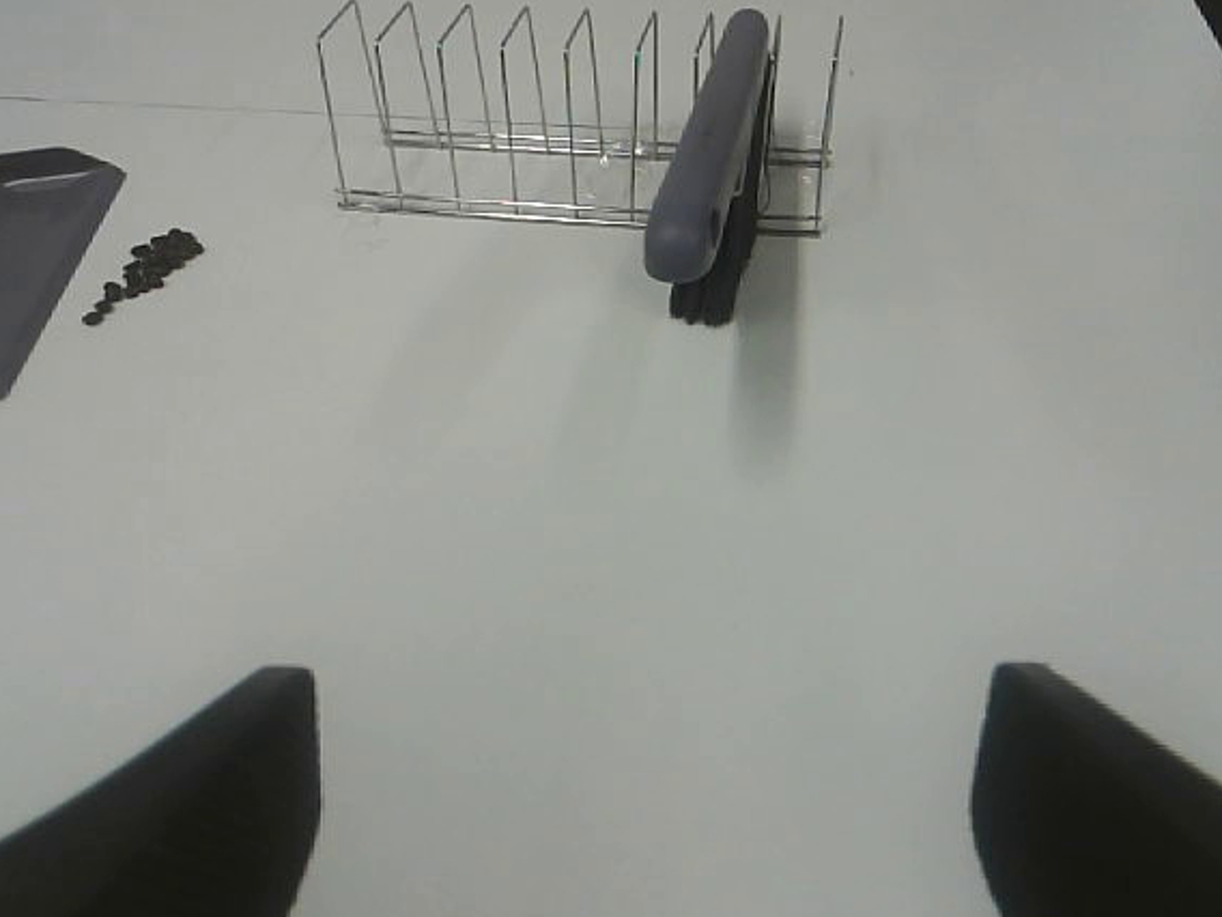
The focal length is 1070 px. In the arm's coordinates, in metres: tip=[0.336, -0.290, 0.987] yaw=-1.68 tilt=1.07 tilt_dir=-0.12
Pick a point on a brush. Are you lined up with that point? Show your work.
Brush: at (711, 153)
Where the gripper would land if lowered straight down: below the picture
Gap right in the picture ≈ 0.037 m
Gap up in the picture ≈ 0.340 m
Picture right, in the arm's axes = (cos(yaw), sin(yaw)) = (cos(-1.68), sin(-1.68)) = (-0.109, -0.994)
Picture up, in the arm's axes = (-sin(yaw), cos(yaw)) = (0.994, -0.109)
Move = gap right × picture right + gap up × picture up = 0.037 × (-0.109, -0.994) + 0.340 × (0.994, -0.109) = (0.334, -0.074) m
Goal = tip + move = (0.336, -0.290) + (0.334, -0.074) = (0.670, -0.364) m
Length of the move = √(0.334² + (-0.074)²) = 0.342 m
Lined up (within 0.02 m)? 0.342 ≥ 0.02, so no
